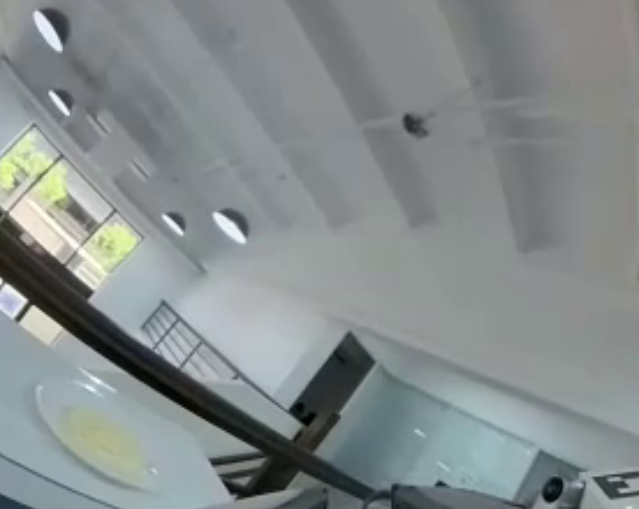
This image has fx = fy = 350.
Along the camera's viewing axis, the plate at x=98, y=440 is 29 centimeters out.
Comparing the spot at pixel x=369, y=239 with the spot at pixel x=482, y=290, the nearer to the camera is the spot at pixel x=482, y=290.
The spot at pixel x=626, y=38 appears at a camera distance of 145 centimeters.
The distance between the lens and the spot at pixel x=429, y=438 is 416 centimeters.
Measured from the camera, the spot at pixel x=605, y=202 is 226 centimeters away.
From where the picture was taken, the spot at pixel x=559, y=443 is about 298 centimeters away.
